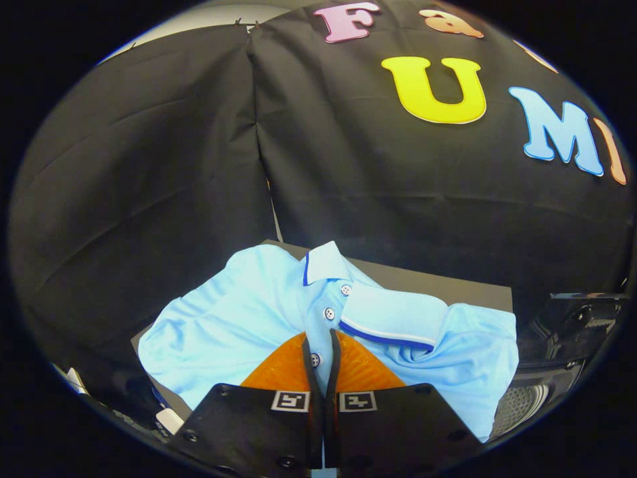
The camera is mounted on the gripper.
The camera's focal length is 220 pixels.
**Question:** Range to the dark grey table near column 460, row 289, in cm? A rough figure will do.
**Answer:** Around 21 centimetres.

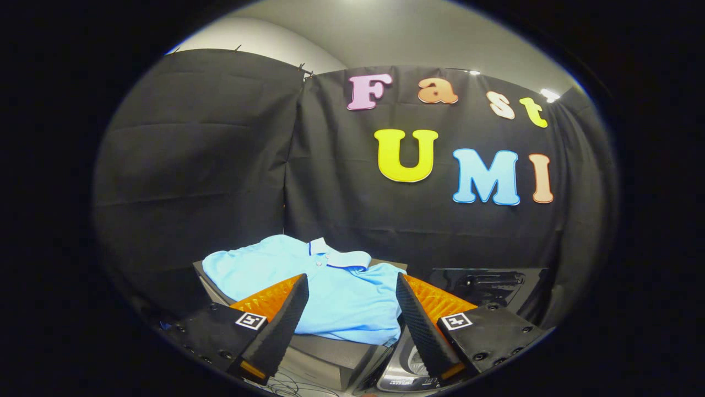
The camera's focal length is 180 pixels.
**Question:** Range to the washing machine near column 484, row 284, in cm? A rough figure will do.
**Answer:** Around 29 centimetres.

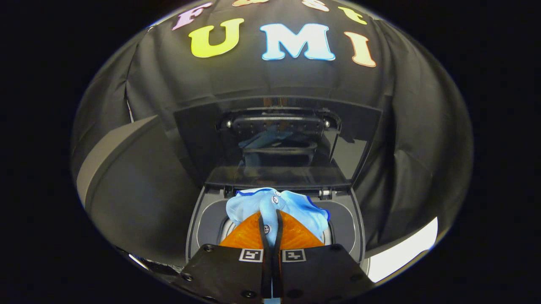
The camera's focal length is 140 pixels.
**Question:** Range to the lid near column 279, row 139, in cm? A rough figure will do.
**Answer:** Around 21 centimetres.

